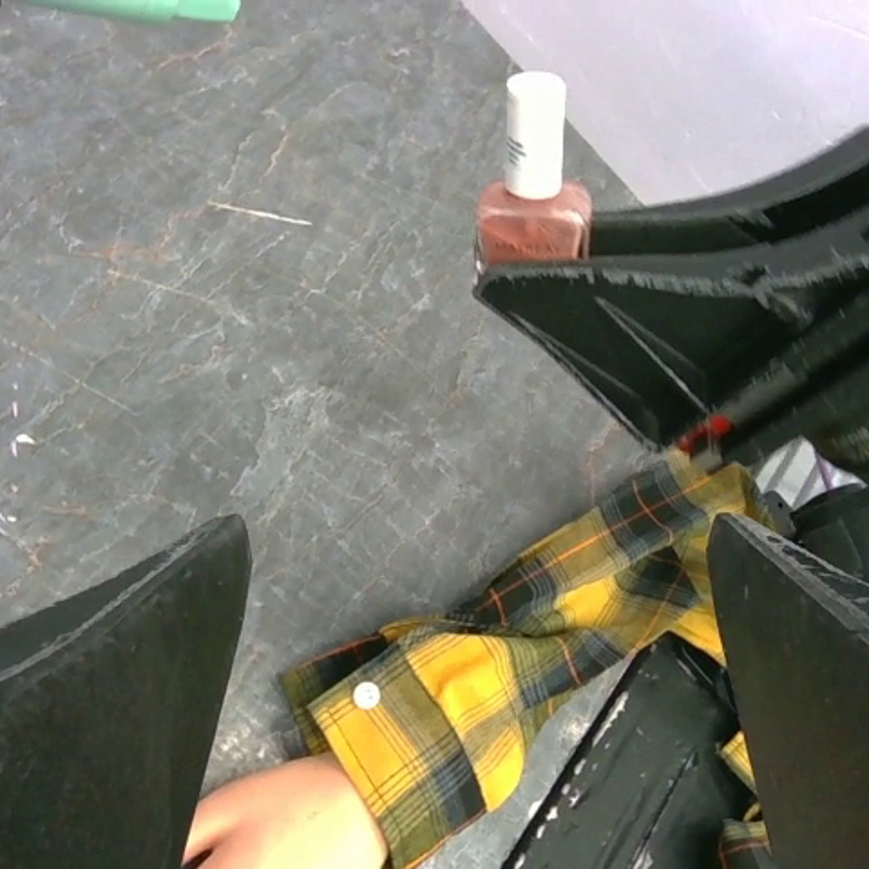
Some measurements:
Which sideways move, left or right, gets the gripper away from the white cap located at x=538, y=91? Left.
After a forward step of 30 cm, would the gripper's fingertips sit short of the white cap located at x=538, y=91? No.
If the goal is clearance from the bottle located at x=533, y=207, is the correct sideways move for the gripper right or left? Left.
